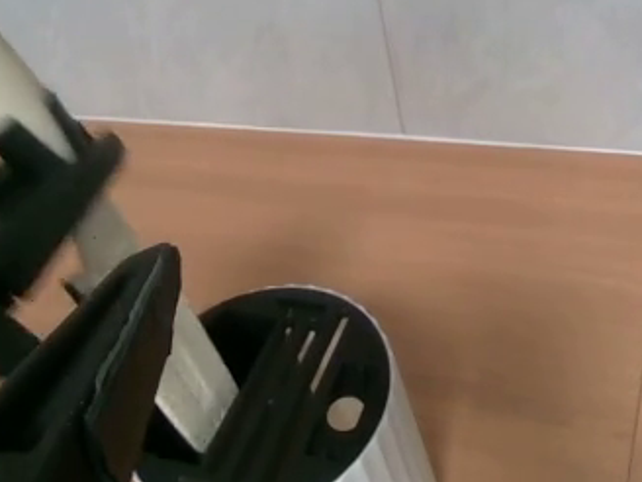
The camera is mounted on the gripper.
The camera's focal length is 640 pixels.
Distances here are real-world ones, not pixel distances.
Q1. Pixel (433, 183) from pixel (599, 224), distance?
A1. roughly 0.202 m

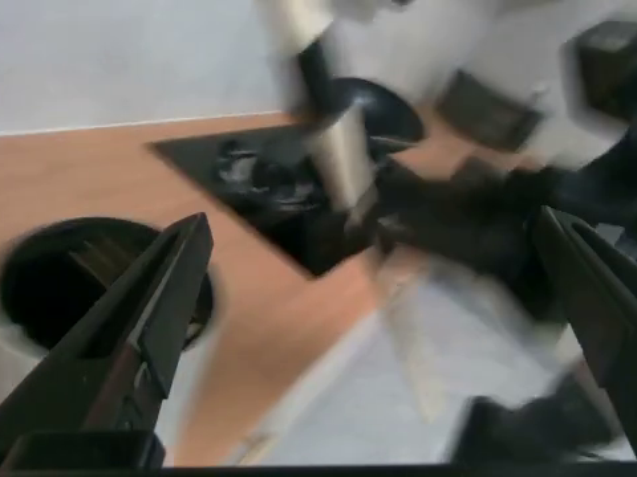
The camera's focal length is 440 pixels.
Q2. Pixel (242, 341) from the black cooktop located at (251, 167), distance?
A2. roughly 0.457 m

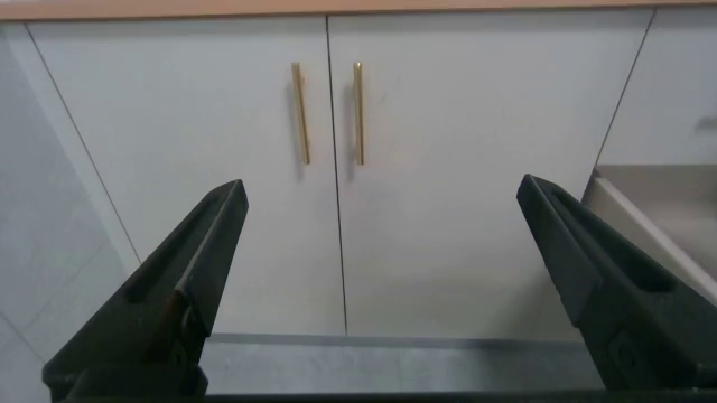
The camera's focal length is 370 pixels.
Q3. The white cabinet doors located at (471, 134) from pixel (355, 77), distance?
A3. roughly 0.193 m

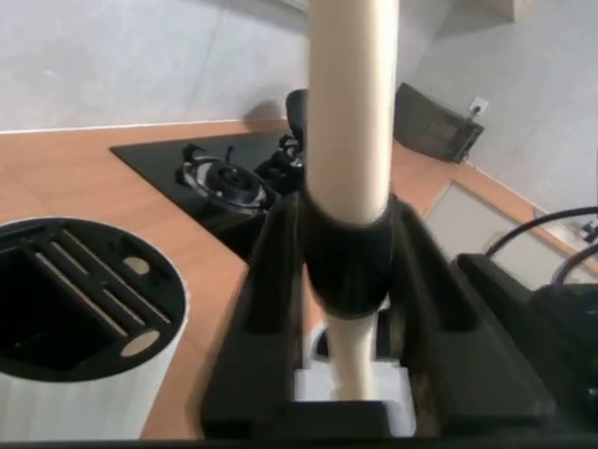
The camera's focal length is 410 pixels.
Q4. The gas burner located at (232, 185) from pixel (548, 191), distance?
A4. roughly 1.494 m

